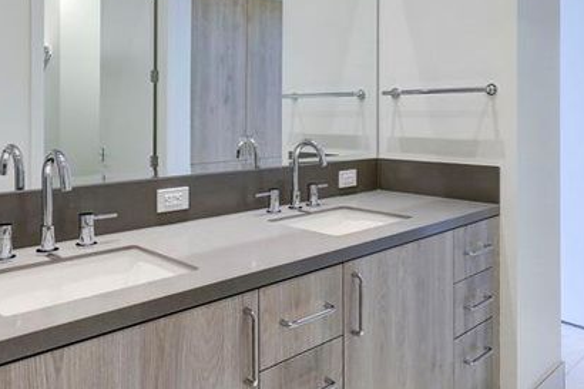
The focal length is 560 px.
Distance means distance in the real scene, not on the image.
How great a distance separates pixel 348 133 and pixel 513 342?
3.42ft

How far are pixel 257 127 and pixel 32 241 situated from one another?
93cm

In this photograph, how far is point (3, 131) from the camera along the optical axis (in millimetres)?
1395

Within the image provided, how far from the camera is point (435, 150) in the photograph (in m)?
2.31

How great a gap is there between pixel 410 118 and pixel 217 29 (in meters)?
0.93

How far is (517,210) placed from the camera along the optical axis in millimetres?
2089

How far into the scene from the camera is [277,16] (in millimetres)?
2166

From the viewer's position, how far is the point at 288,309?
1.29 m

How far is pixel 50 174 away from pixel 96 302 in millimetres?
520

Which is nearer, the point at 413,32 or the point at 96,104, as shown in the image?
the point at 96,104

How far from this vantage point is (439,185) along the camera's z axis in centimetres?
229

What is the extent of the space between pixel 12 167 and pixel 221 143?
74 centimetres

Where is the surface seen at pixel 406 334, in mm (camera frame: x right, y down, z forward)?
(330, 394, 1673)

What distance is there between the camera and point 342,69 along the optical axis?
2.42m

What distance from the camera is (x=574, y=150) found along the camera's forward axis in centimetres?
302

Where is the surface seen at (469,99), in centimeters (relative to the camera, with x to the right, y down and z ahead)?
(69, -38, 215)

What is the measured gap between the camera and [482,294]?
204cm

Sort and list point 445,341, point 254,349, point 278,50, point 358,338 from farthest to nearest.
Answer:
point 278,50
point 445,341
point 358,338
point 254,349

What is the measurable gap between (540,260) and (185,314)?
5.48ft

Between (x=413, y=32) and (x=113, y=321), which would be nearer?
(x=113, y=321)

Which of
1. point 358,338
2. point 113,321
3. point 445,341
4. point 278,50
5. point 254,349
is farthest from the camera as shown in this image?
point 278,50

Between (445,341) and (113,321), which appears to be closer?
(113,321)

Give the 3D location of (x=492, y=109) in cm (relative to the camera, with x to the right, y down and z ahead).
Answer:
(75, -33, 209)
